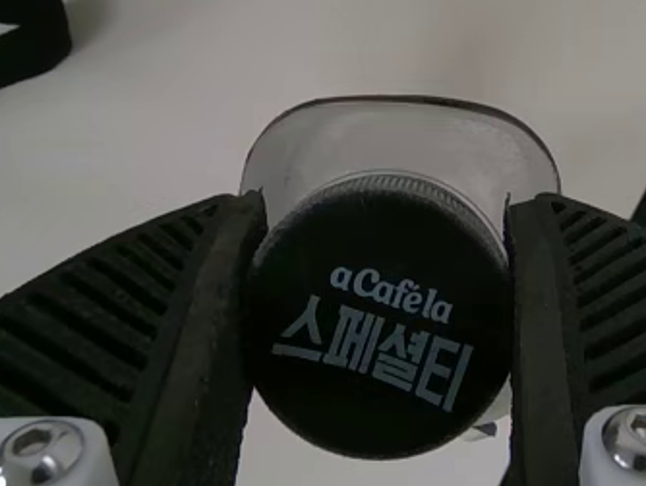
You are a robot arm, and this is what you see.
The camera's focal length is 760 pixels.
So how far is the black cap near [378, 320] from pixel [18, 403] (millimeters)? 42
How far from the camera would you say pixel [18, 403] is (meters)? 0.081
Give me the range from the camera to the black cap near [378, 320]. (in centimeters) 10.0
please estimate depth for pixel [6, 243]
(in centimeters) 35.8
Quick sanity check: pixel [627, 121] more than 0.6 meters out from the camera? No
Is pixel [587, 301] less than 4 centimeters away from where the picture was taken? No
